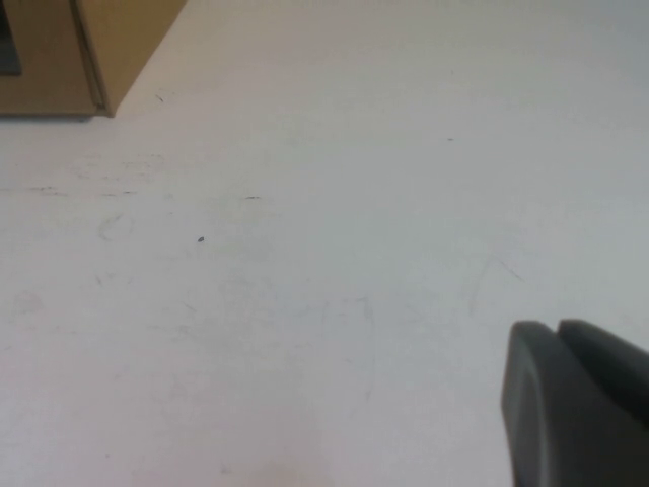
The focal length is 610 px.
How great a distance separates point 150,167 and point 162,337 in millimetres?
151

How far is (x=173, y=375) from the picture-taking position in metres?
0.27

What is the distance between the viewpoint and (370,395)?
26.1 cm

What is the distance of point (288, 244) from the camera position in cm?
33.9

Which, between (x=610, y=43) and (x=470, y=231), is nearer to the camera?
(x=470, y=231)

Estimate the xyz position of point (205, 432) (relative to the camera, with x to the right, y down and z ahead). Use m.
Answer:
(-0.045, 0.074, 0.249)

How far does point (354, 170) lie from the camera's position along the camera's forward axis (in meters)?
0.39

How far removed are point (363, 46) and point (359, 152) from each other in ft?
0.58

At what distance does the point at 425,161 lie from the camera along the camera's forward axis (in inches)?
15.72

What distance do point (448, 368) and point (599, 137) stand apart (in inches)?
9.29

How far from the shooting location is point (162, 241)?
1.123ft

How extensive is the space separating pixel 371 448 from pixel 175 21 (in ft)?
1.60

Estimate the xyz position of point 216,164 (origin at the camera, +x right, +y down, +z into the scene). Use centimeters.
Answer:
(-6.5, -5.6, 40.1)

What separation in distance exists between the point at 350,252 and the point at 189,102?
21.2 centimetres

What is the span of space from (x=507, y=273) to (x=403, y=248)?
5.6cm

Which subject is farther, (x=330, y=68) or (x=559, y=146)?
(x=330, y=68)

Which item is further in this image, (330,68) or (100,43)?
(330,68)

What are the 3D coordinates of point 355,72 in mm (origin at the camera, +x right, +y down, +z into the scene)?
(32, -146, 504)

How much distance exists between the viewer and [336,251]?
0.33 m

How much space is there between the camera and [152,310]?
302 millimetres

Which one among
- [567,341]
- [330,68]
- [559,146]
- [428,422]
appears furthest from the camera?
[330,68]

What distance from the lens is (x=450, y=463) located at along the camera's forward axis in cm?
23.7

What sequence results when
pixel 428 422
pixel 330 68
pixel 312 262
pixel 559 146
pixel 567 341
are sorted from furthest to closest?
1. pixel 330 68
2. pixel 559 146
3. pixel 312 262
4. pixel 428 422
5. pixel 567 341
